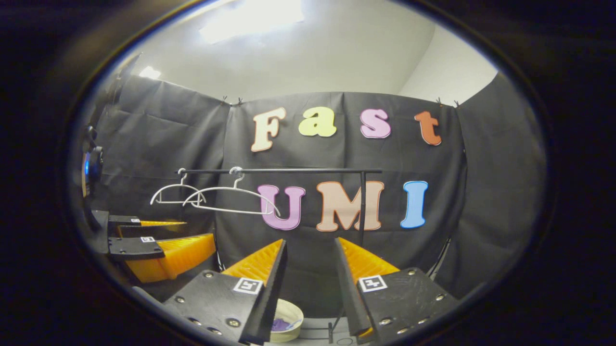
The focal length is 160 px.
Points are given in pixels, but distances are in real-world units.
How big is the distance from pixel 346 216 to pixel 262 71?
5.315 ft

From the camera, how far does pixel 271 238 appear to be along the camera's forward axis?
853mm

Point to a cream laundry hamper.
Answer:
(294, 311)

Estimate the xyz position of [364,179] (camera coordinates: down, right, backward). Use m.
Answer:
(0.008, 0.186, -0.489)

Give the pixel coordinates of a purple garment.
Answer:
(279, 325)

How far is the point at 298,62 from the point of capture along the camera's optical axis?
113.9 cm

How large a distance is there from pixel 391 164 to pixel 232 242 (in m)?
1.170

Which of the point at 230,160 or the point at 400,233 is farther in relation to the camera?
the point at 230,160

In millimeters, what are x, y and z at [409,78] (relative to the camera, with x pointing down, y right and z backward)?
(-1542, 1387, -1354)

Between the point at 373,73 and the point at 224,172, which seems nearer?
the point at 224,172

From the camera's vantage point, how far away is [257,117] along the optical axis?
3.419 ft

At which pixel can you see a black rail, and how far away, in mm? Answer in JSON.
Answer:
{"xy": [298, 170], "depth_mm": 525}

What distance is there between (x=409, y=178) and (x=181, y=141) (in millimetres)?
1393

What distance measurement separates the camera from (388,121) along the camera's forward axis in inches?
31.91

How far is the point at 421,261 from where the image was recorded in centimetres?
61.8

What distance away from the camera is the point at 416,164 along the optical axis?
2.402 ft

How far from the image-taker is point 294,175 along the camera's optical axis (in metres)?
0.893

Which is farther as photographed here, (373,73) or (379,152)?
(373,73)

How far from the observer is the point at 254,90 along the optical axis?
1.150 meters

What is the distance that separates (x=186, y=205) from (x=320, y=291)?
104.1cm
